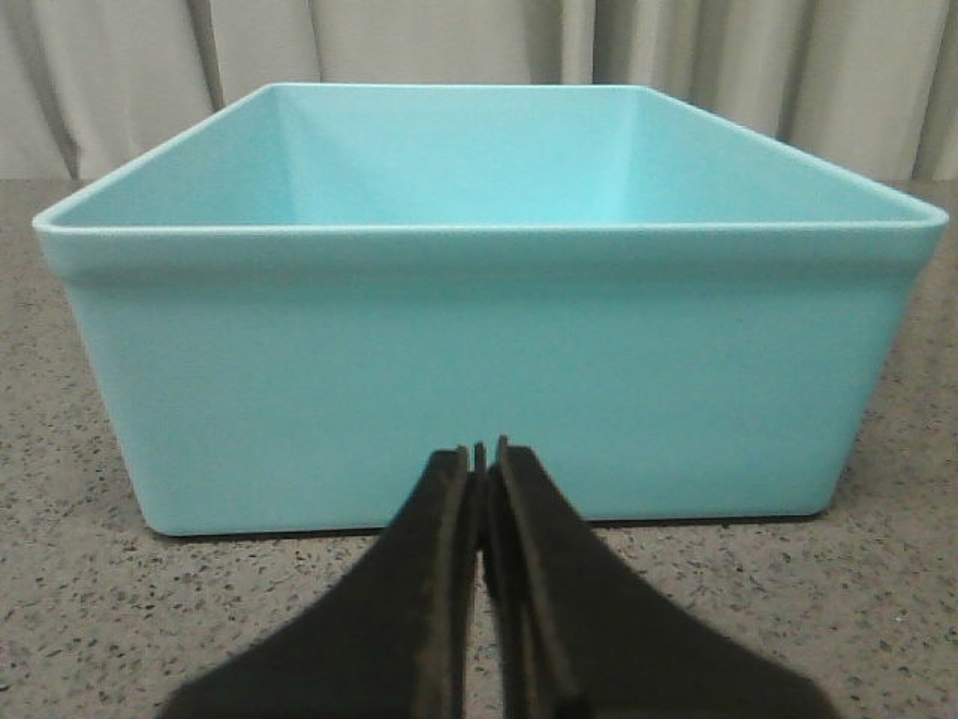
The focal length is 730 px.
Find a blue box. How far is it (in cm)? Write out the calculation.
Pixel: (493, 361)
Endpoints: (75, 315), (911, 288)
Span in pixels = sqrt((911 - 75)^2 + (315 - 288)^2) = 836 px
Real span ≈ 22.1 cm
Distance = focal length * real span / span in pixels = 730 * 22.1 / 836 = 19.3 cm
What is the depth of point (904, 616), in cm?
20.5
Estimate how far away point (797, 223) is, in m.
0.189
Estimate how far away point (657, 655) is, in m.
0.063
